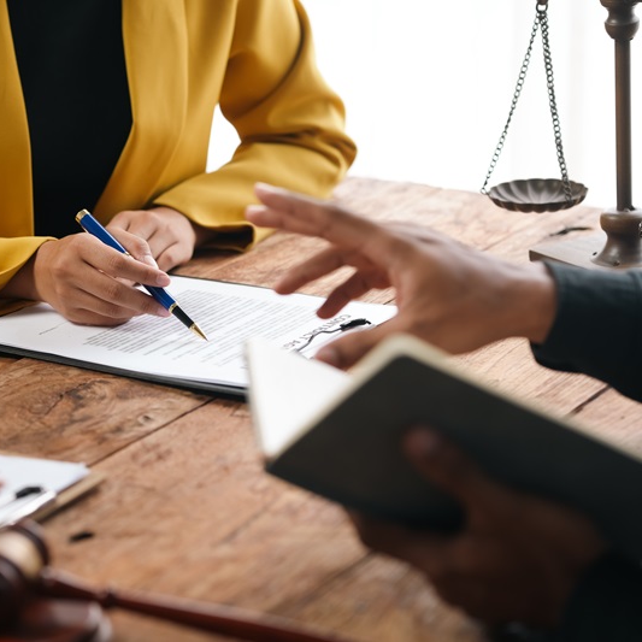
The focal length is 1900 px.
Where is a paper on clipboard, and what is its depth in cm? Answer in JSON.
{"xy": [170, 337], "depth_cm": 129.5}
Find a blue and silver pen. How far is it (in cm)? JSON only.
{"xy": [151, 289], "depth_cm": 132.1}
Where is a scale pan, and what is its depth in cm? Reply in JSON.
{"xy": [536, 195], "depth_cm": 143.7}
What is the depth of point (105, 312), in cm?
132.0
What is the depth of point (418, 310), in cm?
106.8
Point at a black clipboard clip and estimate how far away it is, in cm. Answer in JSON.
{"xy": [325, 330], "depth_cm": 126.7}
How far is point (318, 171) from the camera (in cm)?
161.0
